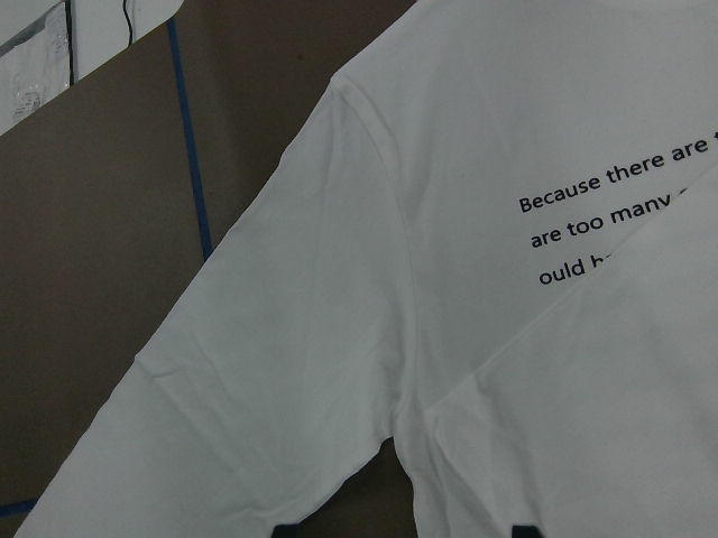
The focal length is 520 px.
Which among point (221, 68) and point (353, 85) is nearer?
point (353, 85)

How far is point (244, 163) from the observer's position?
420 mm

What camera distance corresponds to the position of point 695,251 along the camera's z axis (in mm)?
271

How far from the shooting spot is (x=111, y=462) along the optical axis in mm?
434

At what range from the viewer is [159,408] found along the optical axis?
41.9 centimetres

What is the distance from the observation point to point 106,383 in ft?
1.483

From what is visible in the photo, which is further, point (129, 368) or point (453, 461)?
point (129, 368)

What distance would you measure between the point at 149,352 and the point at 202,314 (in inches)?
2.48

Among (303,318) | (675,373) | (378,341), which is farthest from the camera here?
(303,318)

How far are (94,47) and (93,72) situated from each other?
0.750 feet

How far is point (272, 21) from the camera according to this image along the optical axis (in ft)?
1.408

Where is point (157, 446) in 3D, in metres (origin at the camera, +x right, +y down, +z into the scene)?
(-0.162, 0.144, 0.414)

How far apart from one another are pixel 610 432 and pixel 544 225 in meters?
0.119

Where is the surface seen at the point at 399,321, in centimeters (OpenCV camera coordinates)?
(2.6, 3.5, 34.0)

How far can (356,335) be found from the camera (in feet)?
1.156

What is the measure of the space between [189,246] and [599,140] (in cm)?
31.6

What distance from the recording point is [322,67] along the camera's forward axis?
1.310ft

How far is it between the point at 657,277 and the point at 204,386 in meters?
0.319

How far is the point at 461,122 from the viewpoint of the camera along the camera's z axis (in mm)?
341

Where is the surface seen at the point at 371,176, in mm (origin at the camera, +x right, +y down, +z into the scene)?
(8, -64, 366)

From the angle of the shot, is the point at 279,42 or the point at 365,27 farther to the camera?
the point at 279,42

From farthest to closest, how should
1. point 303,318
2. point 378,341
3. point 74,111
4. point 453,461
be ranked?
point 74,111
point 303,318
point 378,341
point 453,461

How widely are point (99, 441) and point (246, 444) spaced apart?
0.157m
